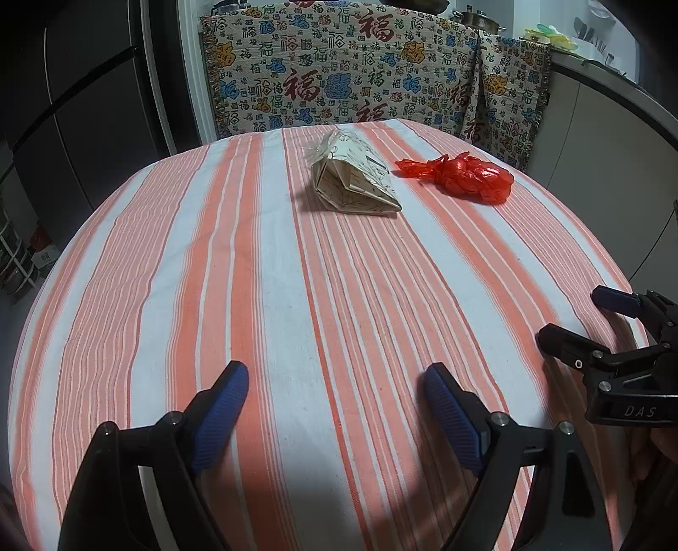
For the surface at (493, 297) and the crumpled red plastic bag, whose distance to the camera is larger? The crumpled red plastic bag.
